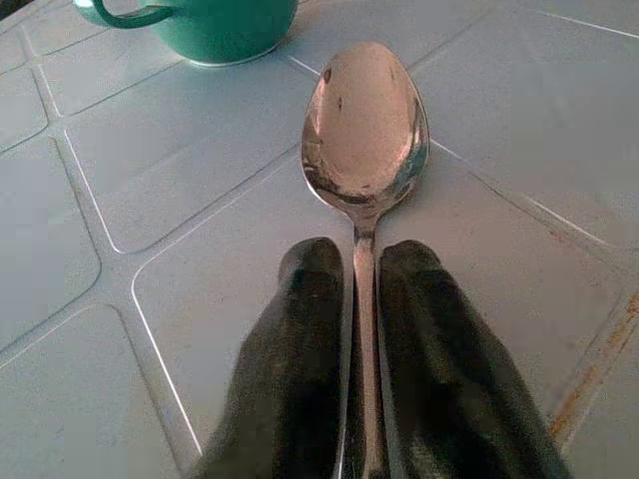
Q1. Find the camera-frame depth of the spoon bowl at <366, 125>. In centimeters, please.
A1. The spoon bowl at <366, 125> sits about 13.0 cm away.

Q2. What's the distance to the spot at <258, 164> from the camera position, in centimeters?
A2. Somewhere near 14.2 cm.

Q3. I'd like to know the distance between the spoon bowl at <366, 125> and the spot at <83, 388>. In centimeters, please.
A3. About 10.7 cm.

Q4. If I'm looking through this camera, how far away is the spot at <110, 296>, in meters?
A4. 0.116 m or so.

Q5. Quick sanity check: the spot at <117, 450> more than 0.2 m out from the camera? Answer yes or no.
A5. no

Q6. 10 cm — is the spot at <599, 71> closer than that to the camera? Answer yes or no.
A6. no

